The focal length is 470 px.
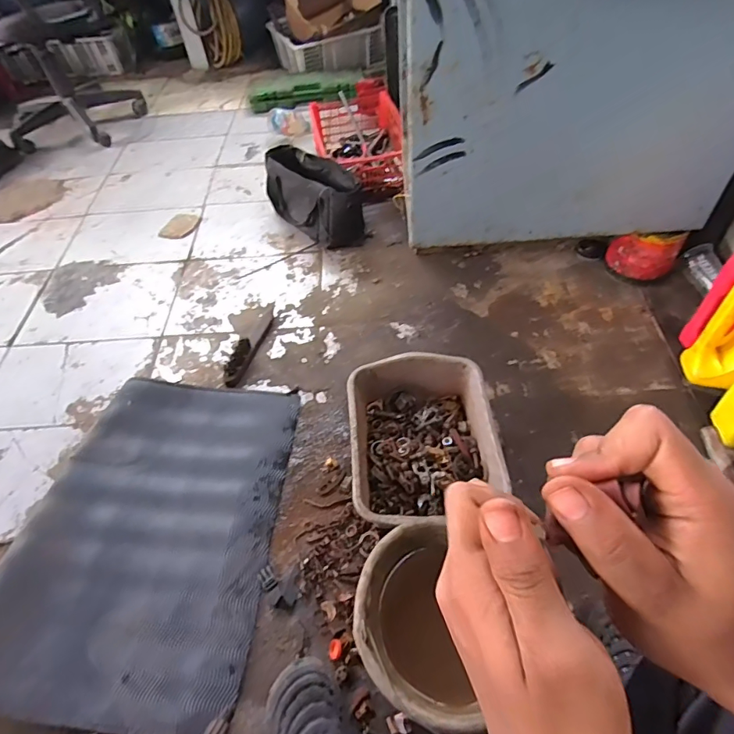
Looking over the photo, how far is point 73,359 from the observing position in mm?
1175

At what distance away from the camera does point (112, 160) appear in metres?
1.733

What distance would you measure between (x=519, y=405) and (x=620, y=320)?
364mm

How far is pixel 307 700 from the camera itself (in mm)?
642

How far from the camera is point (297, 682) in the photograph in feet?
2.149

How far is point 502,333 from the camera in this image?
1.146 meters

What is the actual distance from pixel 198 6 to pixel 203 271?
1.310 m

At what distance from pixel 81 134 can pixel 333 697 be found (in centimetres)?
202.8

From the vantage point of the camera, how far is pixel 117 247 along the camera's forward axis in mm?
1441

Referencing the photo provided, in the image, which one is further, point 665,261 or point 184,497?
point 665,261

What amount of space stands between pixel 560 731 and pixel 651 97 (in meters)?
1.022

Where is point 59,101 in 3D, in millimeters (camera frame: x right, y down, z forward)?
(-1150, -992, 1772)

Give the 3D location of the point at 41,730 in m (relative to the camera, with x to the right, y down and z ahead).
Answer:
(-0.468, 0.524, 0.682)

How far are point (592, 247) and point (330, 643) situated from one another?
1.122 metres

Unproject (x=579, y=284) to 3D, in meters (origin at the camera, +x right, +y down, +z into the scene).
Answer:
(0.545, -0.212, 1.217)

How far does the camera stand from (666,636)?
0.652 feet

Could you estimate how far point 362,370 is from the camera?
95.0 cm

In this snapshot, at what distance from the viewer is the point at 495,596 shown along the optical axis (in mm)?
198

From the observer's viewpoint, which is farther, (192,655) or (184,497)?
(184,497)

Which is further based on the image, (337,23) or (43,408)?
(337,23)

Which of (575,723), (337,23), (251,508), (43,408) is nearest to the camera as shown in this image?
(575,723)

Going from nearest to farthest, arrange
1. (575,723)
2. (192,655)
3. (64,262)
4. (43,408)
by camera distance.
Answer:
(575,723)
(192,655)
(43,408)
(64,262)

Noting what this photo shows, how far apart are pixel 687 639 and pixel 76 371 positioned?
127.1 centimetres
